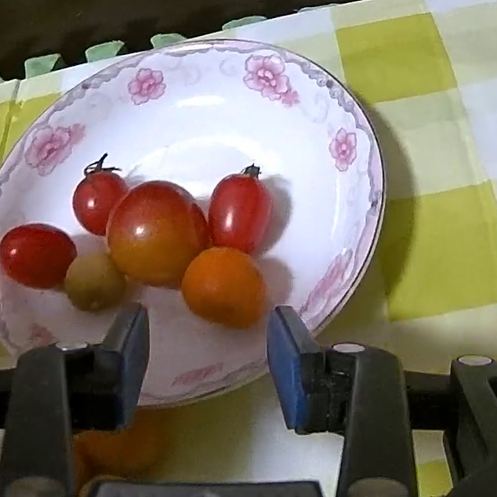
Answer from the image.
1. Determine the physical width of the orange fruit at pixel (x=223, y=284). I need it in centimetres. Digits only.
3.1
